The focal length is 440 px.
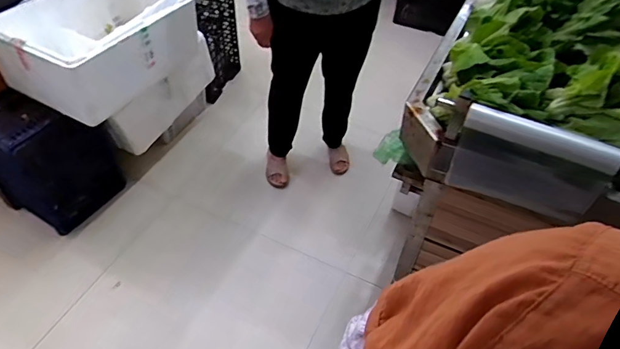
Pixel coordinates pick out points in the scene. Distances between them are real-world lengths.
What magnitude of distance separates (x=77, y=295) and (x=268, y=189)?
80.7cm

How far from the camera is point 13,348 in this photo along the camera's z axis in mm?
1444

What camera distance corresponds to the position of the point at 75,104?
140.8 centimetres

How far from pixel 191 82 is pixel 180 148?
0.949ft

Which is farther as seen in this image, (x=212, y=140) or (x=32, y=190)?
(x=212, y=140)

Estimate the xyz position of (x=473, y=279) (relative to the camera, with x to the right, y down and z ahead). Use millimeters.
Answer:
(99, 63, 267)

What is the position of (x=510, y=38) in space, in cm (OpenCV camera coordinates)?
(46.7, -31.7, 102.9)

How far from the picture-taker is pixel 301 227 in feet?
6.018

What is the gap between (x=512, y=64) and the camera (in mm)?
1006

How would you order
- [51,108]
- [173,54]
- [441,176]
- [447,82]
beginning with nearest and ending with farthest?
[441,176], [447,82], [51,108], [173,54]

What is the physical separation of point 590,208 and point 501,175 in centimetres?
19.0

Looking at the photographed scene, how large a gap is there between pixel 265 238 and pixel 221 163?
0.456 m

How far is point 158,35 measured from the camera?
152.2 cm

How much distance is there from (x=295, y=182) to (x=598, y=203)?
123.0 cm

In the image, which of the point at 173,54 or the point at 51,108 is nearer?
the point at 51,108

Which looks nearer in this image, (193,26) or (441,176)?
(441,176)

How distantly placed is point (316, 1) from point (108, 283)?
1.186 meters

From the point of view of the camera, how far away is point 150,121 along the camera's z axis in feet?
5.820

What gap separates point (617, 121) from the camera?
0.868 meters

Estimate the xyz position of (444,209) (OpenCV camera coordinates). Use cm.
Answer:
(34.7, 9.1, 113.5)

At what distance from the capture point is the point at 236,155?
6.783 feet

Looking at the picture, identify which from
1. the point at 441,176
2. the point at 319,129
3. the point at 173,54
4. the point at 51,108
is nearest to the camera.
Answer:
the point at 441,176

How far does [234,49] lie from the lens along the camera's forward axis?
2365mm
